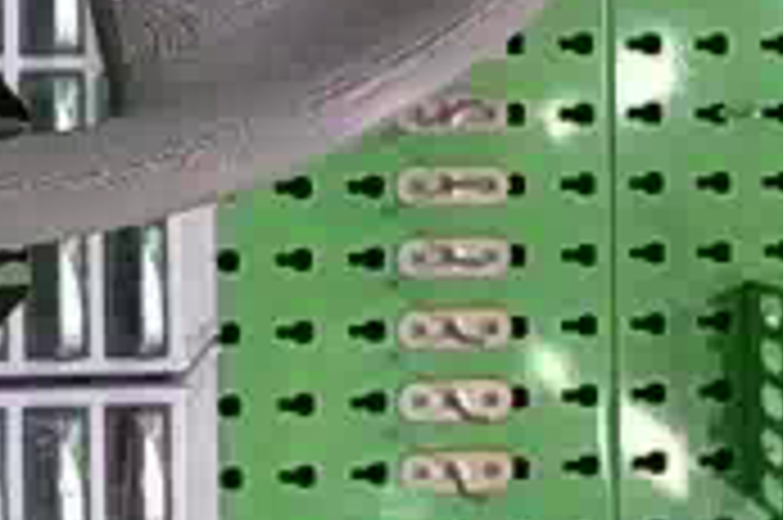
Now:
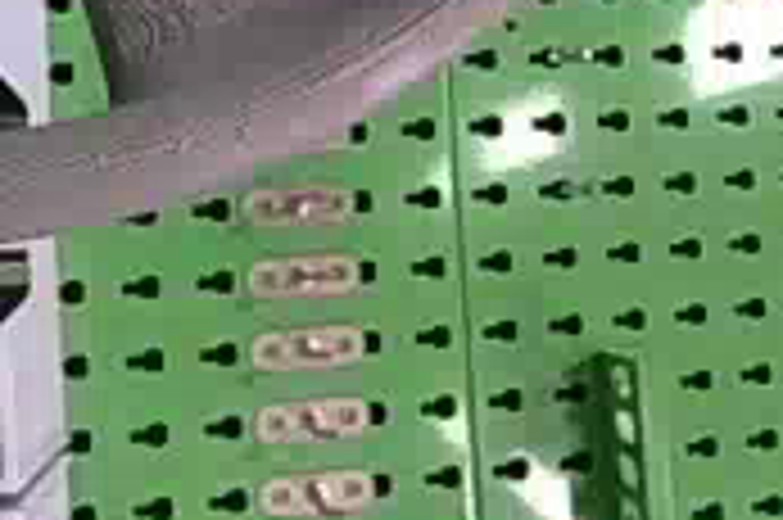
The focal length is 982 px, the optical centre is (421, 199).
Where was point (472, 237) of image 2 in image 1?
[624, 156]
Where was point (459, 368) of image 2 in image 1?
[603, 288]
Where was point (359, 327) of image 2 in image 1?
[506, 240]
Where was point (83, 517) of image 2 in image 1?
[228, 407]
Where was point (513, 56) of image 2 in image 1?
out of view
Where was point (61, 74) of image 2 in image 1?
out of view
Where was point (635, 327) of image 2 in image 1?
out of view
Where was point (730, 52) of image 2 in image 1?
out of view
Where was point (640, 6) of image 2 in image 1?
out of view
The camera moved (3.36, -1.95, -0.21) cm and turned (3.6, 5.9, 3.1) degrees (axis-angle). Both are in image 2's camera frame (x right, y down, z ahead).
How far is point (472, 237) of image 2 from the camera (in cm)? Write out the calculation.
Same point in image 1: (624, 156)
Lens distortion: small
Without the rotation = (624, 156) rotated by (-3.6, -5.9, -3.1) degrees = (519, 210)
Parallax in x = 519 - 472 = 47 px
Pixels from centre = 519 - 421 = 98 px
Depth = (focal length · move right - pixels from centre · move ahead) / parallax = (982 · 3.36 - 98 · (-0.21)) / 47 = (3299.52 - (-20.58)) / 47 = 3320.1 / 47 = 70.6 cm
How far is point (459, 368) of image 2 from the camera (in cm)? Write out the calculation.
Same point in image 1: (603, 288)
Lens distortion: small
Without the rotation = (603, 288) rotated by (-3.6, -5.9, -3.1) degrees = (507, 342)
Parallax in x = 507 - 459 = 48 px
Pixels from centre = 507 - 421 = 86 px
Depth = (focal length · move right - pixels from centre · move ahead) / parallax = (982 · 3.36 - 86 · (-0.21)) / 48 = (3299.52 - (-18.06)) / 48 = 3317.58 / 48 = 69.1 cm
